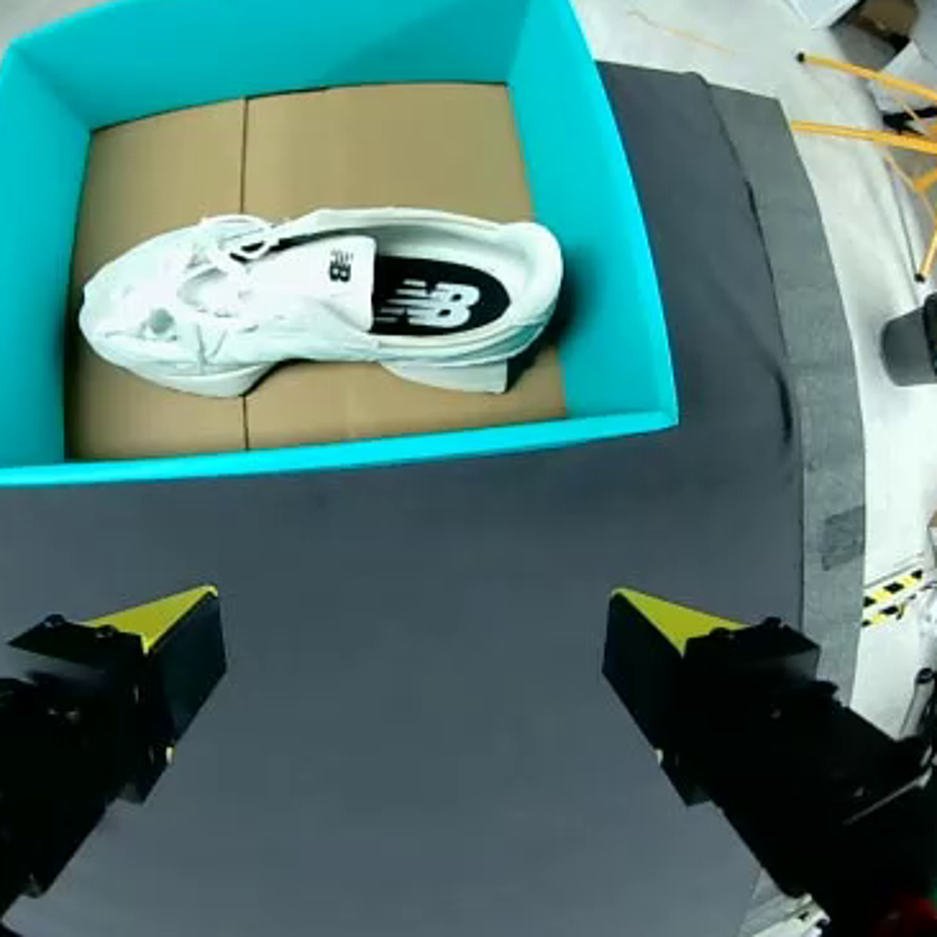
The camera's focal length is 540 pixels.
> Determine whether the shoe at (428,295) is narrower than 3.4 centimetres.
no
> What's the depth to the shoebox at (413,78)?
Somewhere near 36.8 centimetres.
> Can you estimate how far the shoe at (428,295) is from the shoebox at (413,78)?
Somewhere around 20.4 centimetres.
